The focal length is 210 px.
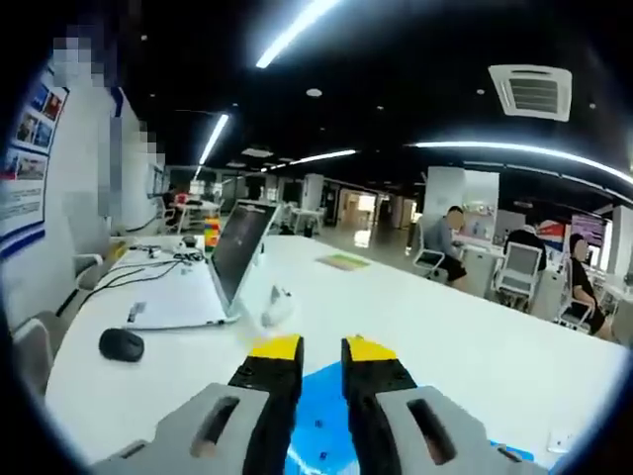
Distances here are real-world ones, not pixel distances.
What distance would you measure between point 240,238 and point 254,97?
327.0 cm

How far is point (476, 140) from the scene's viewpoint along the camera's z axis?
95.98 inches

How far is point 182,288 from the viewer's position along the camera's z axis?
448 millimetres

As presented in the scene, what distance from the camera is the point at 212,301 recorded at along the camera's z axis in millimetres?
418

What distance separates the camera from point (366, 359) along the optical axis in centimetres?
8.4

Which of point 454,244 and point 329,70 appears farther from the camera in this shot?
point 454,244

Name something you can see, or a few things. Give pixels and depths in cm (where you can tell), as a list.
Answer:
- laptop (237, 252): 44.3 cm
- mouse (121, 343)
- blue bin (318, 426)

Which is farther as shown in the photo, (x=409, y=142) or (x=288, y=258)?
(x=409, y=142)

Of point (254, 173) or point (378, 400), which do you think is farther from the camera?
point (254, 173)

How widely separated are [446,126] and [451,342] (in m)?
3.341

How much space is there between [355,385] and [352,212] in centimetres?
504.4

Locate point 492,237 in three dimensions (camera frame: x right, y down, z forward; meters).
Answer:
(2.831, -0.017, 2.620)

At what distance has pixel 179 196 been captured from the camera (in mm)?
4447

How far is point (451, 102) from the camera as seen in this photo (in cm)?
185.6

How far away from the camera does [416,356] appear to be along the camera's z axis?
325mm

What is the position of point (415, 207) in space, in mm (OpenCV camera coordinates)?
(2292, -768, 4672)

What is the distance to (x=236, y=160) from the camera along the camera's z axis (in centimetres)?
480.8

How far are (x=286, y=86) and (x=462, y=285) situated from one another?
3.667 meters
